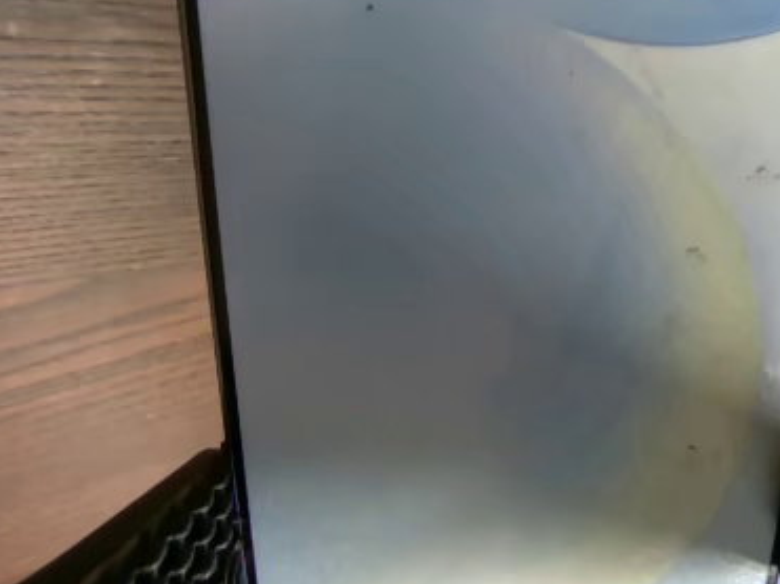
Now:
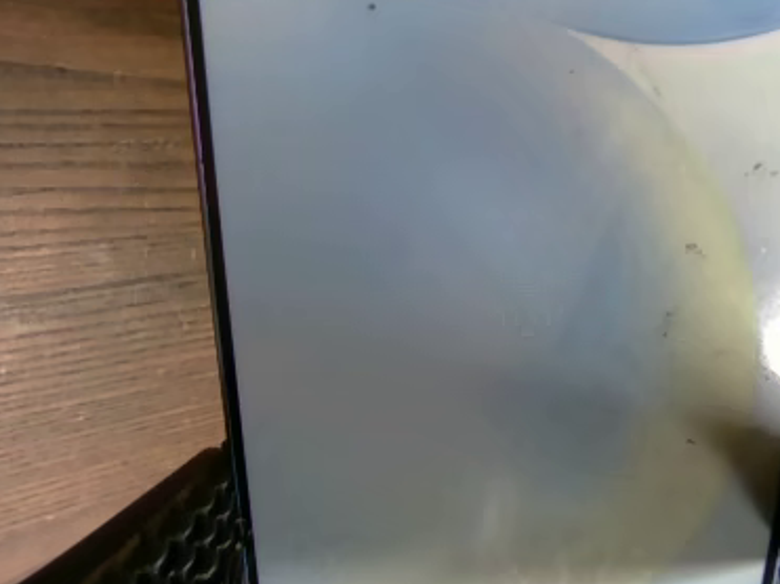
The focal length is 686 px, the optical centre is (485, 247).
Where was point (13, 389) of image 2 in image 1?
[107, 112]
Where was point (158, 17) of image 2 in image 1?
out of view
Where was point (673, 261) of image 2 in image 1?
moved
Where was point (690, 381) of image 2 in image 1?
moved
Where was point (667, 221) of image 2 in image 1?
moved
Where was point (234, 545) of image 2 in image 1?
on the gripper
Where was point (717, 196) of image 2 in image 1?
moved
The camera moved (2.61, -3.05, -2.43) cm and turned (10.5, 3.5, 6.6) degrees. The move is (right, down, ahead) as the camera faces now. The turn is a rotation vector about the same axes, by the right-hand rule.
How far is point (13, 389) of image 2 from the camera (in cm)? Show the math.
Match in image 1: (107, 112)
Lens distortion: small
With the camera's turn undone = (107, 112) rotated by (-10.5, -3.5, -6.6) degrees = (50, 284)
Shift in y = 284 - 389 = -105 px
Pixels from centre = 284 - 247 = 37 px
Depth = (focal length · move down - pixels from centre · move ahead) / shift = (686 · (-3.05) - 37 · (-2.43)) / (-105) = (-2092.3 - (-89.91)) / (-105) = -2002.39 / (-105) = 19.1 cm
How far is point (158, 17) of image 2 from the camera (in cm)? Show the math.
Match in image 1: out of view, so can't triangulate
Estimated depth ≈ 15.7 cm
